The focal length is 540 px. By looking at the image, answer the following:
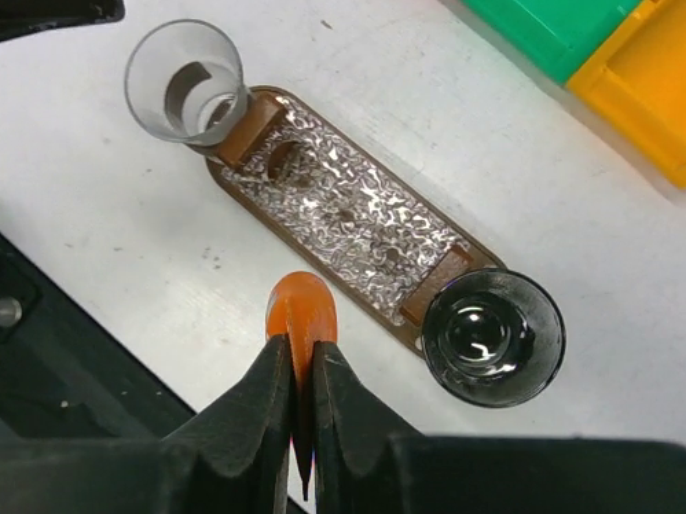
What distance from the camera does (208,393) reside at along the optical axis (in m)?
0.480

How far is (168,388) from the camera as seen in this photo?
48.7cm

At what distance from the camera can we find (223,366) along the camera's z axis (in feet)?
1.575

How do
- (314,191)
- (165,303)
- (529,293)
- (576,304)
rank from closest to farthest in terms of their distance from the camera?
(529,293) → (314,191) → (576,304) → (165,303)

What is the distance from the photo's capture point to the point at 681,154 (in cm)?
40.8

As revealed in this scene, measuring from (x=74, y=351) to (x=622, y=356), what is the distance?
48.2cm

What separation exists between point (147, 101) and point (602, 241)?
1.209ft

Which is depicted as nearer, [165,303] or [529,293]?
[529,293]

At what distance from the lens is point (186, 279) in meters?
0.490

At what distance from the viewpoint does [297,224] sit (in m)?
0.385

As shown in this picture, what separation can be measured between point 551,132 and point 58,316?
476 mm

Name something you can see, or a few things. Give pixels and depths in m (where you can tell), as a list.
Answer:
- orange toothpaste tube (301, 314): 0.154 m
- dark glass (494, 336)
- clear glass (184, 80)

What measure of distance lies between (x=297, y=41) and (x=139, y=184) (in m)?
0.196

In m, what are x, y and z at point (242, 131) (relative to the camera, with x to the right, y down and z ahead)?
(-0.071, -0.089, 0.384)

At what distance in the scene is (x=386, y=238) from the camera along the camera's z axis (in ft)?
1.235

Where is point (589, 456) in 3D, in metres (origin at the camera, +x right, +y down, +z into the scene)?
(0.015, 0.012, 0.033)

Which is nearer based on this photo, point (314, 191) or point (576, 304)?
point (314, 191)

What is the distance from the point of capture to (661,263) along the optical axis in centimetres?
44.3
